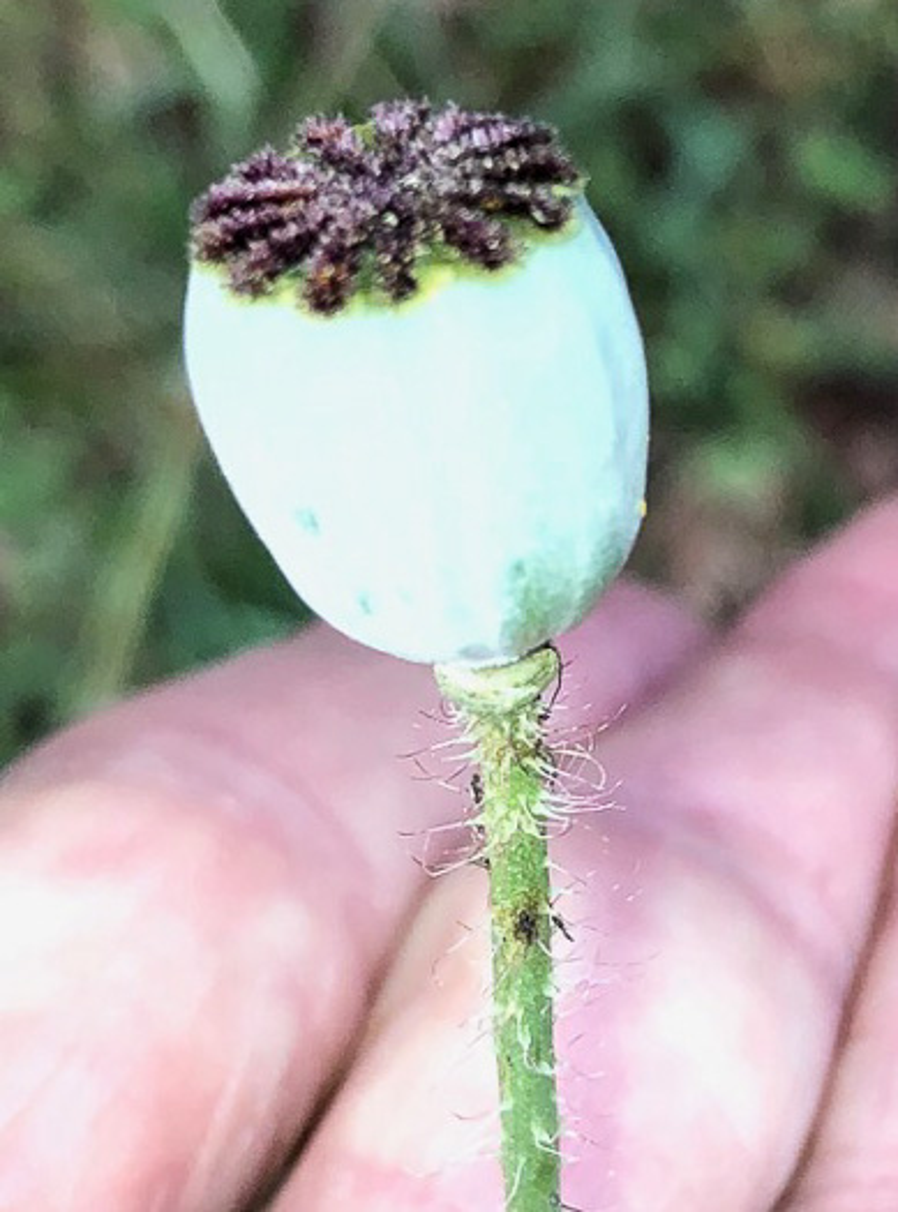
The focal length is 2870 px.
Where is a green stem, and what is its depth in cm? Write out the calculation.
Position in the image: (515, 910)
Edge pixels: (502, 666), (534, 1210)
Size in the image = sqrt((534 - 502)**2 + (1210 - 666)**2) = 545 px
Real size ~ 1.6 cm
Distance from the camera = focal length * real size / size in the image = 2870 * 1.6 / 545 = 8.4 cm
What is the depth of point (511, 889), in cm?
8.1
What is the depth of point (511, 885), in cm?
8.1
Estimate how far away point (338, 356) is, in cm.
7.0
